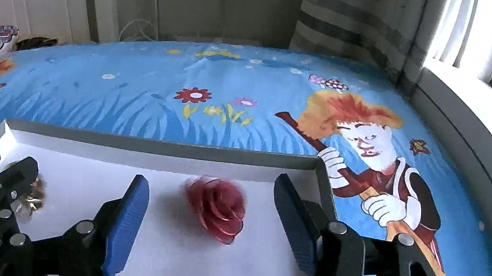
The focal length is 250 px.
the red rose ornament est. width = 0.03 meters
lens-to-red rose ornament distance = 0.14 meters
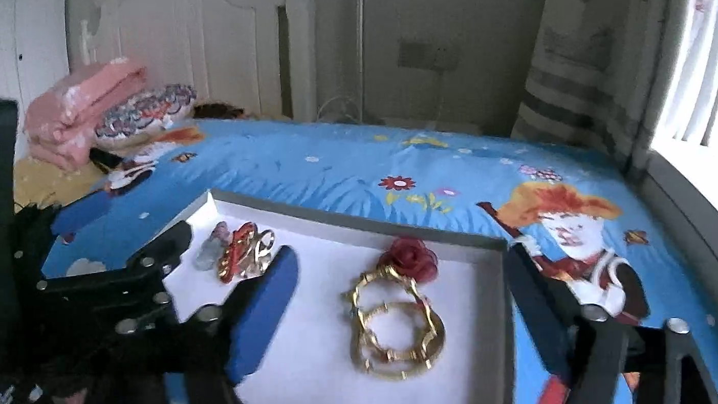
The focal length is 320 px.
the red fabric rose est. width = 0.04 meters
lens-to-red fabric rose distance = 0.23 meters
